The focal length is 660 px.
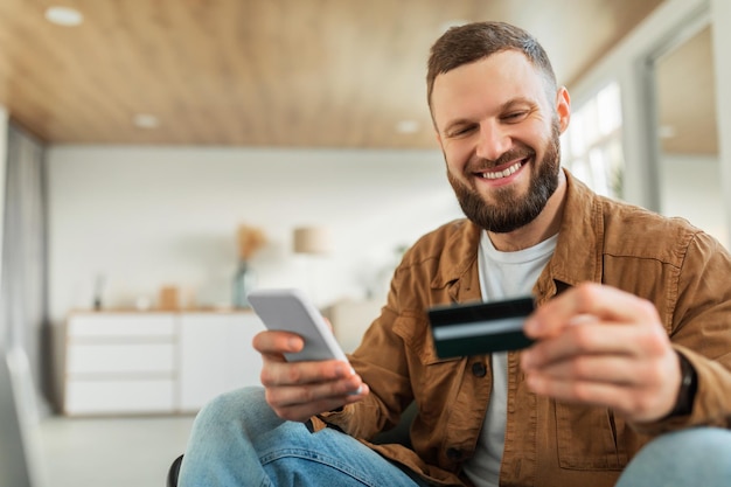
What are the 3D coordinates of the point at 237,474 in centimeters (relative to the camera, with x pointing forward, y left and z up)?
(110, 21, -38)

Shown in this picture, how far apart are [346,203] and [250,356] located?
2.02 metres

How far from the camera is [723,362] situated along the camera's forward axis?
100 cm

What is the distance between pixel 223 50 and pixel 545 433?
389 cm

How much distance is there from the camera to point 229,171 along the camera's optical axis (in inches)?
285

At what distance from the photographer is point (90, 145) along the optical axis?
708 centimetres

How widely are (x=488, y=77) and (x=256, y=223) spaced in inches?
239

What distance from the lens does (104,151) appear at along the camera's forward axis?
712 cm

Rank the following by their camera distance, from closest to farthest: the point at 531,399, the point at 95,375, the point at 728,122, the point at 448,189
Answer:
the point at 531,399 < the point at 728,122 < the point at 95,375 < the point at 448,189

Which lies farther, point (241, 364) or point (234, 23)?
point (241, 364)

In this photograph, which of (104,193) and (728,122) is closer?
(728,122)

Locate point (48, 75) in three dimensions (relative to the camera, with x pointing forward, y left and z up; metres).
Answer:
(4.88, 2.33, 1.23)

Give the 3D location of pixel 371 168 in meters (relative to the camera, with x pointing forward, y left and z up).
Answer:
(7.45, -0.07, 0.84)

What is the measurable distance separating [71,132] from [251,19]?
3370 millimetres

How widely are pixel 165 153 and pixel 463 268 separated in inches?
247

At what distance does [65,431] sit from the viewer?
534cm

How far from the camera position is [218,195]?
23.6 ft

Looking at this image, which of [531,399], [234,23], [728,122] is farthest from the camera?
[234,23]

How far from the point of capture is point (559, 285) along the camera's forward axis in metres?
1.29

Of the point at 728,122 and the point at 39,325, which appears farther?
the point at 39,325

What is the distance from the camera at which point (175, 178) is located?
717 cm

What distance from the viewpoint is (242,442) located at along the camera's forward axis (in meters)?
1.12

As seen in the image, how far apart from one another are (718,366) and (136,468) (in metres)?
3.74
